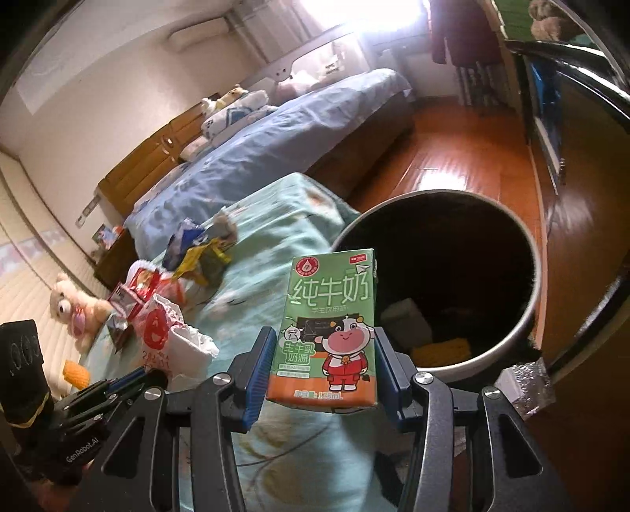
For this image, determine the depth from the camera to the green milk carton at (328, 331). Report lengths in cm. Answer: 10.7 centimeters
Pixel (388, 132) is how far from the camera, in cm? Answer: 122.4 centimeters
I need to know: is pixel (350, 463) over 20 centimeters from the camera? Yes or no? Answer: no
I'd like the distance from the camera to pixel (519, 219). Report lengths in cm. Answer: 16.2 centimeters
